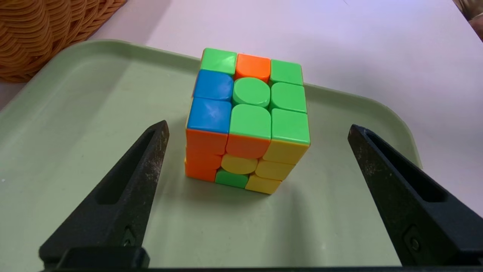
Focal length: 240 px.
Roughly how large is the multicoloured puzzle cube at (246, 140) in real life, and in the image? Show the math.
Actual size ≈ 7.6 cm
Endpoints: (237, 187), (264, 57)
Size in the image = √((264 − 237)² + (187 − 57)²) = 133 px
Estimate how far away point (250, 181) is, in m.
0.141
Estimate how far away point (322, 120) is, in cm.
19.4
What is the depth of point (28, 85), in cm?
15.5
